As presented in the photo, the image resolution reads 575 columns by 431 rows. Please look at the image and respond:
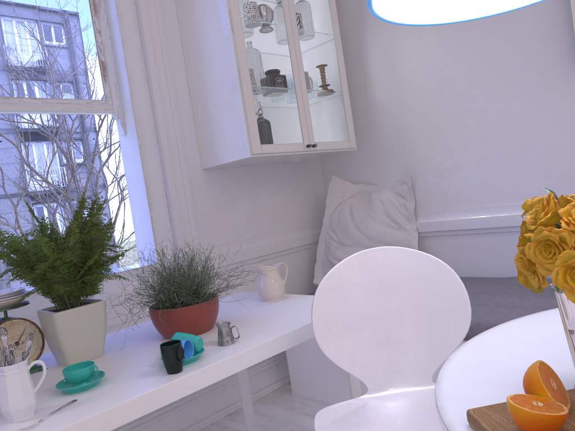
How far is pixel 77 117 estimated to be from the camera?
3.94 metres

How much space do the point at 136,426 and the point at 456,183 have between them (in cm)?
195

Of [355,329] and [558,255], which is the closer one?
[558,255]

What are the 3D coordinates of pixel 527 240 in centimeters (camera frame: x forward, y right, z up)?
(86, 42, -4)

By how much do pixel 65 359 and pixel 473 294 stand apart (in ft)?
5.23

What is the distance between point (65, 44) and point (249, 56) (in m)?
0.84

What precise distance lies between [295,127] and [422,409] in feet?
5.19

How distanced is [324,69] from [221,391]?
178 centimetres

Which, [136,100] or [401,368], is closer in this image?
[401,368]

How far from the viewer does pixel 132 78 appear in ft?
7.80

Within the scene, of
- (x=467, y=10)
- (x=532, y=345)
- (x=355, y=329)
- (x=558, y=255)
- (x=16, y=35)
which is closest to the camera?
(x=558, y=255)

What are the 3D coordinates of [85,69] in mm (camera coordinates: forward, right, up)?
(2336, -950, 684)

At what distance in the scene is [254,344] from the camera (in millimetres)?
1445

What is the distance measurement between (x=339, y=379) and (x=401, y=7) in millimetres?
1724

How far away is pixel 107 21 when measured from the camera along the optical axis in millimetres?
2417

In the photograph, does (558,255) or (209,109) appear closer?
(558,255)

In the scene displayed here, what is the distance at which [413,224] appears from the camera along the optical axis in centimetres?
279

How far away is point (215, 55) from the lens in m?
2.38

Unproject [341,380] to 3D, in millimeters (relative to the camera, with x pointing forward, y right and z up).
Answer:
(2360, 254, -784)

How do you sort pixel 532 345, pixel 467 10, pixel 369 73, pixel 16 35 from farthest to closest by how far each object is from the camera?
pixel 369 73
pixel 16 35
pixel 467 10
pixel 532 345

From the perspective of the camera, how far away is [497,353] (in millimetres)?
1062

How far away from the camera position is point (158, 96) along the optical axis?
2.43m

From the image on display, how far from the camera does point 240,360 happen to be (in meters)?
1.38
